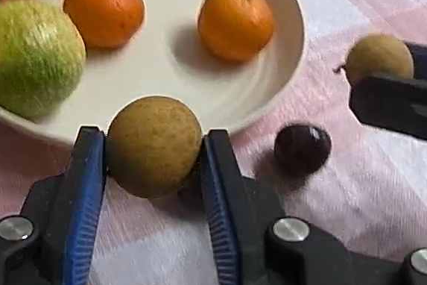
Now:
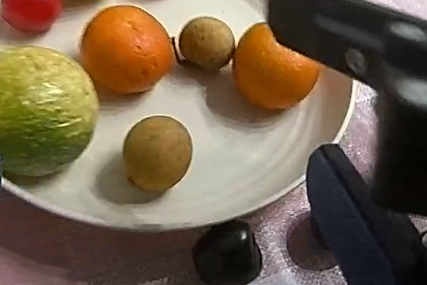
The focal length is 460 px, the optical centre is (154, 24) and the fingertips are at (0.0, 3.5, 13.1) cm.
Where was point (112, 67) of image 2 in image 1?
[94, 21]
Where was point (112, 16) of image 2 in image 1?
out of view
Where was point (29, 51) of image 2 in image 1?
[26, 0]
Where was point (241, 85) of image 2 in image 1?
[205, 39]
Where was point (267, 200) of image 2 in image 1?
[233, 132]
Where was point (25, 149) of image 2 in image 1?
[28, 83]
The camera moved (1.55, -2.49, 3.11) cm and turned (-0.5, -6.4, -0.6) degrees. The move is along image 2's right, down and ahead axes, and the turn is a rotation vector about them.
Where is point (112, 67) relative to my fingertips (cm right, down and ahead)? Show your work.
In image 1: (94, 21)
Lens distortion: small
Without the rotation = (94, 21) rotated by (0.5, 6.4, 0.6) degrees = (146, 17)
Shift in y = 17 − 67 = -50 px
Pixels from centre = 17 − 24 = -7 px
Depth = (focal length × move down − pixels from centre × move ahead) ÷ shift = (460 × (-2.49) − (-7) × 3.11) ÷ (-50) = (-1145.4 − (-21.77)) ÷ (-50) = -1123.63 ÷ (-50) = 22.5 cm
Right of the camera = (x − centre x) × depth ÷ focal length = (112 − 154) × 22.5 ÷ 460 = -2.1 cm
Down from the camera = (y − centre y) × depth ÷ focal length = (67 − 24) × 22.5 ÷ 460 = 2.1 cm
Offset = (right, down, depth) − fingertips = (-2.1, 2.1, 22.5) − (0.0, 3.5, 13.1) = (-2.1, -1.4, 9.4) cm
Between the fingers? no
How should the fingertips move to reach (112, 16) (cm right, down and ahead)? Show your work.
In image 1: out of view, so can't triangulate
Depth by eye ≈ 23.0 cm
Right of the camera = (x − centre x) × depth ÷ focal length = (112 − 154) × 23.0 ÷ 460 = -2.1 cm
Down from the camera = (y − centre y) × depth ÷ focal length = (16 − 24) × 23.0 ÷ 460 = -0.4 cm
Offset = (right, down, depth) − fingertips = (-2.1, -0.4, 23.0) − (0.0, 3.5, 13.1) = (-2.1, -3.9, 9.9) cm
Between the fingers? no
